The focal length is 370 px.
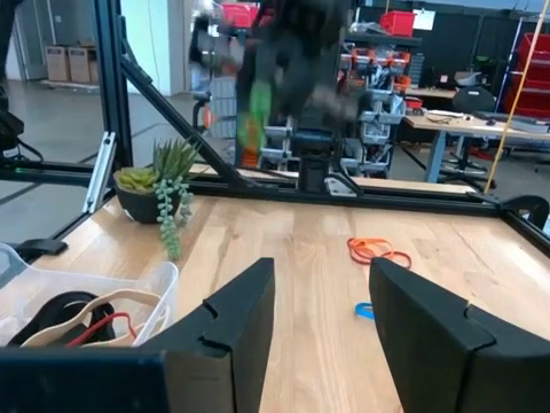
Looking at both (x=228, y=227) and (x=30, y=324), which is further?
(x=228, y=227)

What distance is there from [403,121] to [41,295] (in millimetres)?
2089

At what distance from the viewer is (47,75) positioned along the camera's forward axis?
5.193m

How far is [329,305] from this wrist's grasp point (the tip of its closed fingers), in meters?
0.323

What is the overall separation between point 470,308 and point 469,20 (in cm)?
419.3

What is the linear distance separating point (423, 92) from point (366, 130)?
63.41 inches

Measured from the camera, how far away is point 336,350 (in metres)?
0.352

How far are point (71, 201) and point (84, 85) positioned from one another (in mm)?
3433

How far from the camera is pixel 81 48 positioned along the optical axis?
5013mm

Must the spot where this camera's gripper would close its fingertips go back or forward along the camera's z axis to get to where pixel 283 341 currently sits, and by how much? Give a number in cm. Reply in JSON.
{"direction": "forward", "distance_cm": 25.1}

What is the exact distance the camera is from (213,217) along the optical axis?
0.610m

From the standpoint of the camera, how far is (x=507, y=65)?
11.413 ft

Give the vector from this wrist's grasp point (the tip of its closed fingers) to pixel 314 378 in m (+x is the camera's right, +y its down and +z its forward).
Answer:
(0.021, 0.130, 0.212)

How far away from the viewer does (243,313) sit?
0.070 meters

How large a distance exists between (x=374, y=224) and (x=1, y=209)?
8.367 ft

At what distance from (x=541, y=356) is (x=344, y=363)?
32.1 centimetres

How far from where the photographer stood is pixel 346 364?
336 millimetres

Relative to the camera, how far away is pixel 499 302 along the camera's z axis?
437 millimetres

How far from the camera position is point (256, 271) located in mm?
94

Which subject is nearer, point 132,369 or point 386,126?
point 132,369

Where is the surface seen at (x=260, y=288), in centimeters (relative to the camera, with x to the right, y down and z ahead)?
(-0.3, 1.8, 8.3)

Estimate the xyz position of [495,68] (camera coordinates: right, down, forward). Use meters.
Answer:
(2.121, -1.327, 3.487)

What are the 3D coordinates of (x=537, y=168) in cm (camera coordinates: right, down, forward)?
(272.4, -39.7, 373.9)

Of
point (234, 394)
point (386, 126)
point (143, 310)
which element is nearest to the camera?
point (234, 394)

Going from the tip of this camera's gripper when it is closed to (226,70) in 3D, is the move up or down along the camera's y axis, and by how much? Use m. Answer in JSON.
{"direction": "up", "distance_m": 0.153}

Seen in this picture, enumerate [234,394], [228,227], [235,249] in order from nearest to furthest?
[234,394] < [235,249] < [228,227]
